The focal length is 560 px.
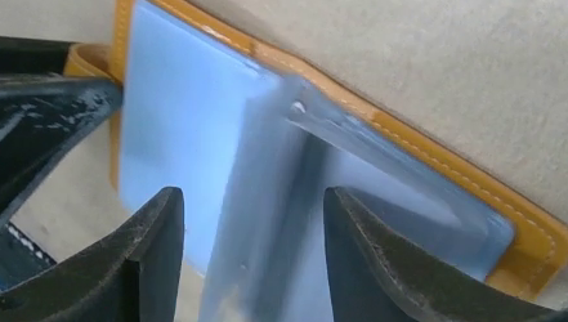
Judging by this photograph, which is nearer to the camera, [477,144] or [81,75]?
[477,144]

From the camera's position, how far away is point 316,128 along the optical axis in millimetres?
164

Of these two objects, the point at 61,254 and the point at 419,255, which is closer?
the point at 419,255

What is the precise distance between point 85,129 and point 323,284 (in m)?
0.100

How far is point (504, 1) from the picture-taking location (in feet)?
0.412

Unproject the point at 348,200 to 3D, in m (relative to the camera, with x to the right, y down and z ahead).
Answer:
(0.015, 0.009, 0.131)

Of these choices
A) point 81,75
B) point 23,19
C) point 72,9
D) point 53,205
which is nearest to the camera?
point 81,75

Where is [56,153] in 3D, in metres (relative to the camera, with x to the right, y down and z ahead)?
(-0.082, -0.003, 0.196)

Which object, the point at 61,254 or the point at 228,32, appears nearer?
the point at 228,32

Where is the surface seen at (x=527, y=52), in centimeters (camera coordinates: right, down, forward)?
(5.4, -2.4, 12.6)

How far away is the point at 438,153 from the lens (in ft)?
0.483

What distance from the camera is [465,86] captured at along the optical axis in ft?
0.453

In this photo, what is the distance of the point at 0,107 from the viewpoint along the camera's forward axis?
0.578 ft

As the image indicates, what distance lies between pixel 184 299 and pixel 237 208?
79mm

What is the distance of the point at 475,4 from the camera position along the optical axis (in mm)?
129

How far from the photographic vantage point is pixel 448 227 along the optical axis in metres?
0.149

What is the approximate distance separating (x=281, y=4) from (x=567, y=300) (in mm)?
109

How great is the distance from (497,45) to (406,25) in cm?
2.3

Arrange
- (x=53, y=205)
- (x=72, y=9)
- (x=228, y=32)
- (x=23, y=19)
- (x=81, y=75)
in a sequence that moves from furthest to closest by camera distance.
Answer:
(x=53, y=205), (x=23, y=19), (x=72, y=9), (x=81, y=75), (x=228, y=32)

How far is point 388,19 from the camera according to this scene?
5.68 inches

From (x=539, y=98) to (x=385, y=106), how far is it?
0.129ft

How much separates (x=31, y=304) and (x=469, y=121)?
10.8cm

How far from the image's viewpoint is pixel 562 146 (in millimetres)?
129
